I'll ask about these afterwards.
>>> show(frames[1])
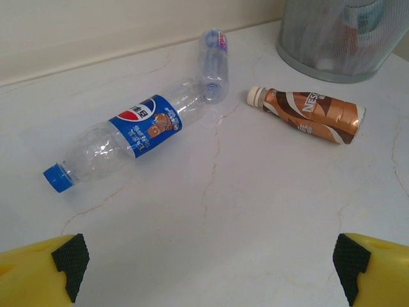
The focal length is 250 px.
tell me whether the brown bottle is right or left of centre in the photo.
right

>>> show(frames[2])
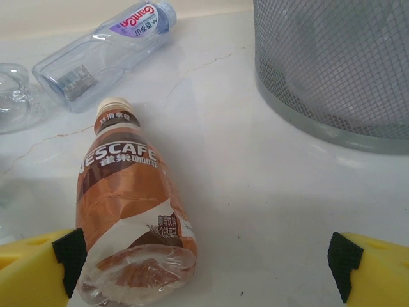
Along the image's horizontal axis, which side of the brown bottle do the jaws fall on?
right

